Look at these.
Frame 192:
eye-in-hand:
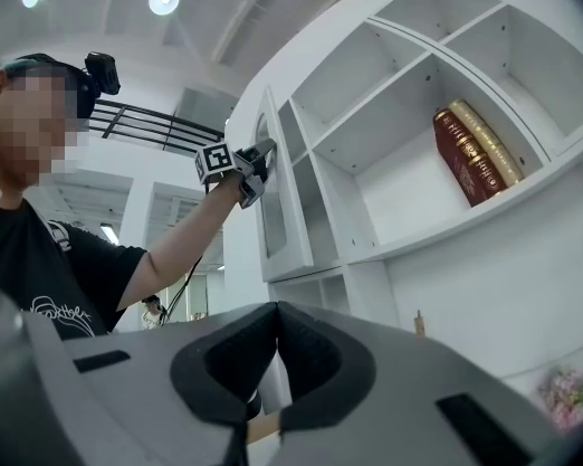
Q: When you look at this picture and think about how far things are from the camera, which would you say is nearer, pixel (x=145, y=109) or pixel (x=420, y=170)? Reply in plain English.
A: In the depth comparison of pixel (x=145, y=109) and pixel (x=420, y=170), the closer one is pixel (x=420, y=170).
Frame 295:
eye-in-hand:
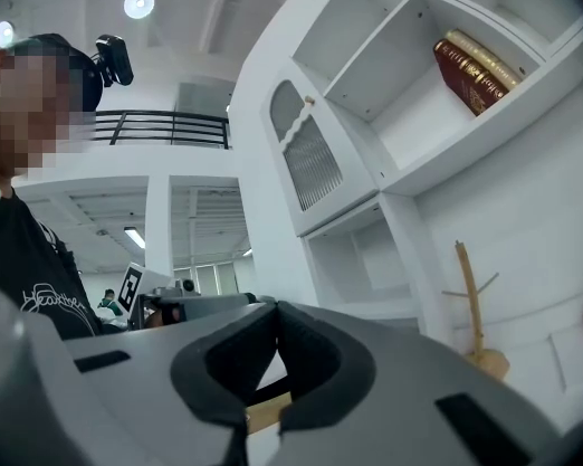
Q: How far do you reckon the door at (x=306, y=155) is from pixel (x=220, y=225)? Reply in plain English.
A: The door at (x=306, y=155) and pixel (x=220, y=225) are 3.37 m apart.
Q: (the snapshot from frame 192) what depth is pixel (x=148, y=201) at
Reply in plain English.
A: Pixel (x=148, y=201) has a depth from the camera of 1.25 m.
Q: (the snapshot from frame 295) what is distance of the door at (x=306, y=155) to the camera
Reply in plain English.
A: Looking through the camera, the door at (x=306, y=155) is about 0.47 m away.
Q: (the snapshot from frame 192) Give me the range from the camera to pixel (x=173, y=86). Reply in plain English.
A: From where the picture was taken, pixel (x=173, y=86) is about 2.15 m away.
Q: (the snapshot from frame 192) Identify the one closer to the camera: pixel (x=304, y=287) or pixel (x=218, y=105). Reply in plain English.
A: Depth-wise, of pixel (x=304, y=287) and pixel (x=218, y=105), the nearer is pixel (x=304, y=287).
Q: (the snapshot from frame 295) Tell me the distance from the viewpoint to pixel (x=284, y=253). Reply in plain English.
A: Pixel (x=284, y=253) has a depth from the camera of 1.12 m.
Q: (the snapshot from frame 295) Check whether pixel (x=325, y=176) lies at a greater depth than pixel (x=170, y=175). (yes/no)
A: No.
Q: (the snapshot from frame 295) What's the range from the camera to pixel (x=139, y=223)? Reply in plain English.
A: In camera coordinates, pixel (x=139, y=223) has a depth of 2.36 m.
